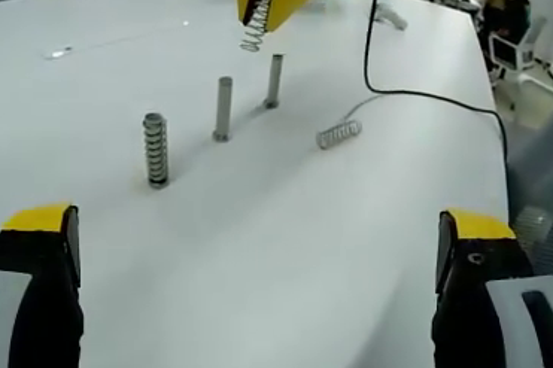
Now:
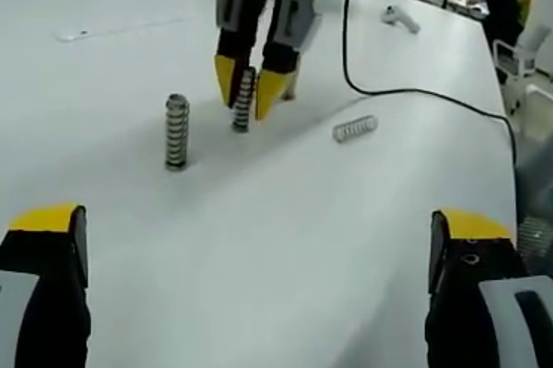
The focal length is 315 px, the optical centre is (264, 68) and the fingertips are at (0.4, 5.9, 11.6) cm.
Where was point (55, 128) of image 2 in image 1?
[42, 149]
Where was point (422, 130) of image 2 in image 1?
[411, 130]
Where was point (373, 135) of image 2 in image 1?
[357, 139]
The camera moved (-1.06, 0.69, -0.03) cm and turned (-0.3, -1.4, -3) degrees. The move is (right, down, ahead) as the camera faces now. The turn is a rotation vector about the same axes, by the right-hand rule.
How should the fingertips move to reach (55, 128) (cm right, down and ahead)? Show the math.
Same point in image 1: (42, 149)
Lens distortion: too large to triangulate
Depth ≈ 22.5 cm
Right of the camera ≈ -17.9 cm
Down from the camera ≈ 5.2 cm
Offset = (right, down, depth) - fingertips = (-17.9, 5.2, 22.5) - (0.4, 5.9, 11.6) = (-18.3, -0.7, 10.9) cm
Would the fingertips close on that exact spot? no
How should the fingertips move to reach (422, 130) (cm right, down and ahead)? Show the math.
Same point in image 1: (411, 130)
Lens distortion: too large to triangulate
Depth ≈ 32.0 cm
Right of the camera ≈ 17.9 cm
Down from the camera ≈ 7.0 cm
Offset = (right, down, depth) - fingertips = (17.9, 7.0, 32.0) - (0.4, 5.9, 11.6) = (17.5, 1.1, 20.4) cm
Would the fingertips close on that exact spot? no
